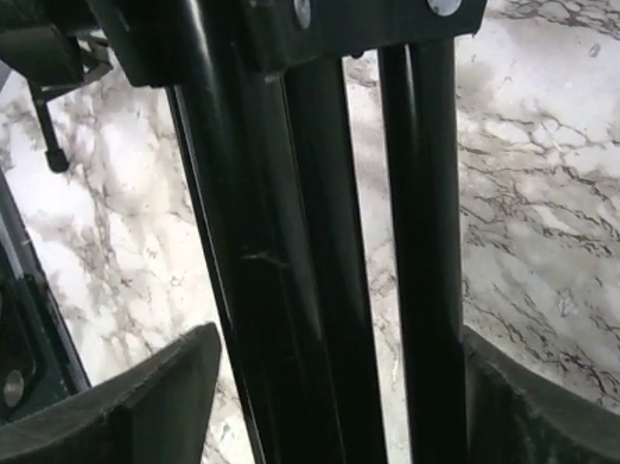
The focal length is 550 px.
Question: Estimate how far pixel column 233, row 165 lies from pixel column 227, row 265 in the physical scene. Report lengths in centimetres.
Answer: about 1.7 centimeters

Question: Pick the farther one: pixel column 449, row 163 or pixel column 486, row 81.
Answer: pixel column 486, row 81

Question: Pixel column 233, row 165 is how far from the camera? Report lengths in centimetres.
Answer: about 8.6 centimeters

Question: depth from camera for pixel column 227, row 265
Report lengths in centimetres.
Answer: about 9.1 centimeters

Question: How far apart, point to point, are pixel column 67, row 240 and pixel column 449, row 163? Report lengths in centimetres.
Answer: about 45.1 centimeters

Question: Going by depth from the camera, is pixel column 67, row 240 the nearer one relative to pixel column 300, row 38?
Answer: nope

